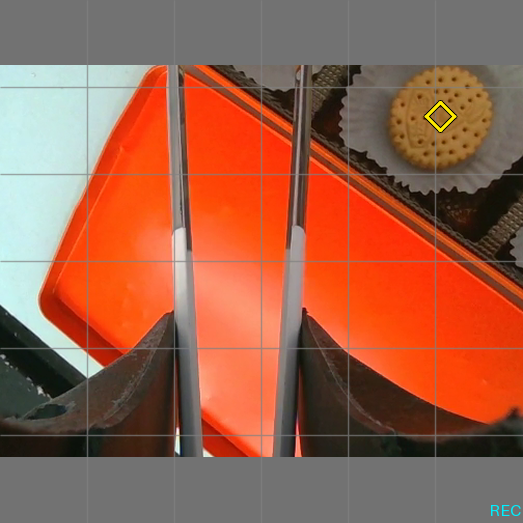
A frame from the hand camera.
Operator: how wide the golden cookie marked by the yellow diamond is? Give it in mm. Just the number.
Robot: 48
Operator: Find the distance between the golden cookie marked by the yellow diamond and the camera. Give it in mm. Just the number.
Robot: 219
